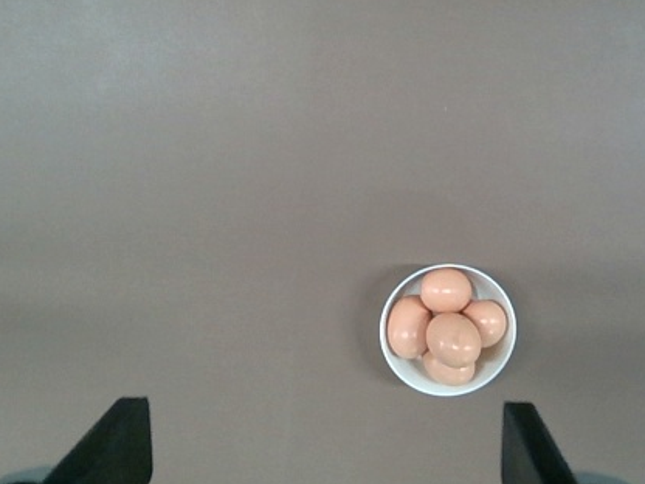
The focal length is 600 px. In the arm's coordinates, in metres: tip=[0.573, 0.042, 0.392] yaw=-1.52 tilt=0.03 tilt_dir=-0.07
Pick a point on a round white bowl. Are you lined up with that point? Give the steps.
Round white bowl: at (490, 374)
Going straight down, the gripper lands at: (354, 224)
Error right in the picture ~ 0.119 m
Error up in the picture ~ -0.130 m
Picture right, in the arm's axes = (cos(yaw), sin(yaw)) = (cos(-1.52), sin(-1.52)) = (0.051, -0.999)
Picture up, in the arm's axes = (-sin(yaw), cos(yaw)) = (0.999, 0.051)
Move = error right * picture right + error up * picture up = 0.119 * (0.051, -0.999) + (-0.130) * (0.999, 0.051) = (-0.124, -0.126) m
New position = tip + move = (0.573, 0.042) + (-0.124, -0.126) = (0.449, -0.084) m
Distance to move = sqrt((-0.124)**2 + (-0.126)**2) = 0.177 m
Lined up (within 0.02 m)? 0.177 >= 0.02, so no
